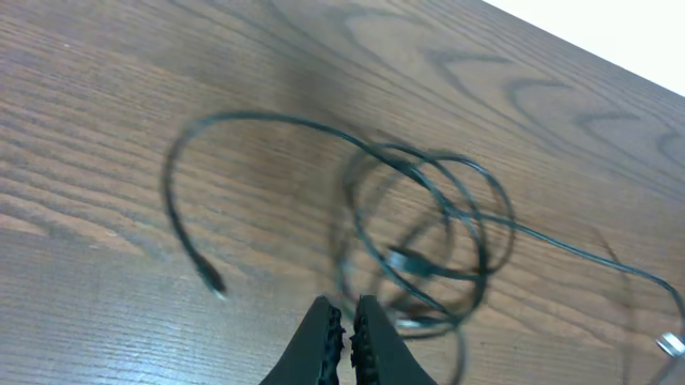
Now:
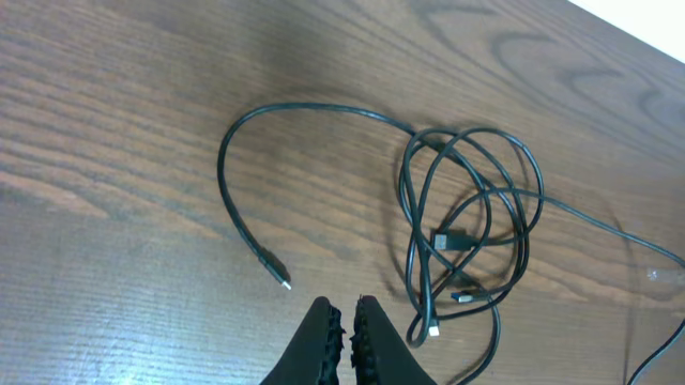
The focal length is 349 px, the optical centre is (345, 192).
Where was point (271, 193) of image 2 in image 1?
[294, 233]
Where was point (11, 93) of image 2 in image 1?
[68, 141]
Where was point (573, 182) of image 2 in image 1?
[592, 225]
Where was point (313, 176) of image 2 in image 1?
[334, 218]
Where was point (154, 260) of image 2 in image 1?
[183, 297]
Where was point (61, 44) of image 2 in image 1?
[113, 97]
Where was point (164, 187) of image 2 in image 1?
[195, 227]
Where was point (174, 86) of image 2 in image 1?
[209, 133]
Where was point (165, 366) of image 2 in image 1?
out of view
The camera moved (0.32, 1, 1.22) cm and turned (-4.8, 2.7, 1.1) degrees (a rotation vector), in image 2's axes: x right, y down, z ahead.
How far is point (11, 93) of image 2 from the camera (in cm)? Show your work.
Match in image 1: (68, 141)
Lens distortion: small
Corrected for the turn = (68, 141) rotated by (4.8, -2.7, -1.1) degrees = (34, 114)
Parallax in x = 34 − 11 = 23 px
Pixels from centre = 34 − 345 = -311 px
Depth = (focal length × move right − pixels from centre × move ahead) ÷ parallax = (349 × 0.32 − (-311) × 1.22) ÷ 23 = (111.68 − (-379.42)) ÷ 23 = 491.1 ÷ 23 = 21.4 cm
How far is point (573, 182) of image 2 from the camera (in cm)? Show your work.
Match in image 1: (592, 225)
Lens distortion: small
Corrected for the turn = (592, 225) rotated by (4.8, -2.7, -1.1) degrees = (568, 191)
Parallax in y = 191 − 182 = 9 px, too small to triangulate
Depth by eye ≈ 38.1 cm
